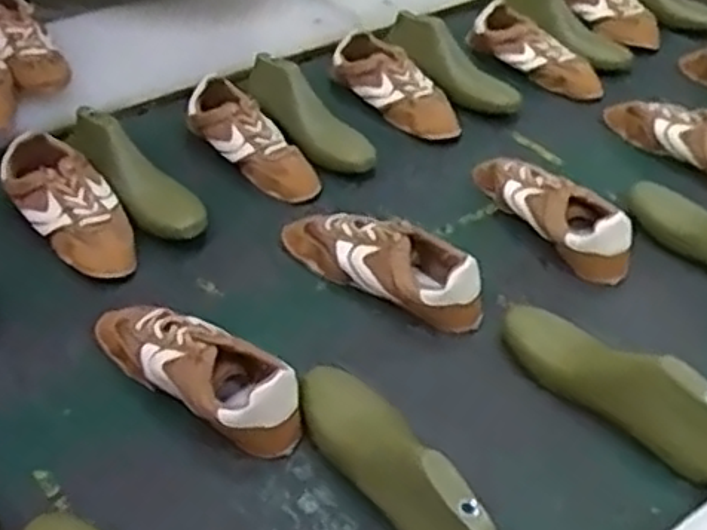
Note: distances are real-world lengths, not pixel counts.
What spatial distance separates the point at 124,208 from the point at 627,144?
0.718 m

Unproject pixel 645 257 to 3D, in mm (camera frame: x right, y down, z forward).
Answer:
(342, -8, 1081)

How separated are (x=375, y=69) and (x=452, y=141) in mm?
154

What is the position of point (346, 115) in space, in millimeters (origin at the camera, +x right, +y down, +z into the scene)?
(-10, -207, 1219)

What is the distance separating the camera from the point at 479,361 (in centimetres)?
93.1

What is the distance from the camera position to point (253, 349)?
822 millimetres

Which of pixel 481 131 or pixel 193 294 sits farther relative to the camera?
pixel 481 131

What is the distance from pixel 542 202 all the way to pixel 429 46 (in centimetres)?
34.6

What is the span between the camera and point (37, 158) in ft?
3.310

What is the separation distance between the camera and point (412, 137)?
4.051 ft

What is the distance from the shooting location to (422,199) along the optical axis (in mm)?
1172

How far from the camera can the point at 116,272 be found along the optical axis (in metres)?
0.965

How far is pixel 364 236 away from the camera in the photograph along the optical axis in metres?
0.978

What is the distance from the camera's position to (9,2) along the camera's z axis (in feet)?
3.734

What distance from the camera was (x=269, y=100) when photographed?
118.3cm

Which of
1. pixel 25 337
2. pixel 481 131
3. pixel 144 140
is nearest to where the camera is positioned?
pixel 25 337

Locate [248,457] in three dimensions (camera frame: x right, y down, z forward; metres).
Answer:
(-0.096, 0.177, 0.795)

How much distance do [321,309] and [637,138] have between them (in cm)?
56.5

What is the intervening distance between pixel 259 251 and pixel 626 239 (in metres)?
0.416

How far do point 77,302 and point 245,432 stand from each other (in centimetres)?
26.6

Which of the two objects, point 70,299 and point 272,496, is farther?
point 70,299

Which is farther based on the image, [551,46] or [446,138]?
[551,46]

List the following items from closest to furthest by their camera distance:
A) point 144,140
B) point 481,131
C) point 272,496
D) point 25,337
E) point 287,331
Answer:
point 272,496, point 25,337, point 287,331, point 144,140, point 481,131
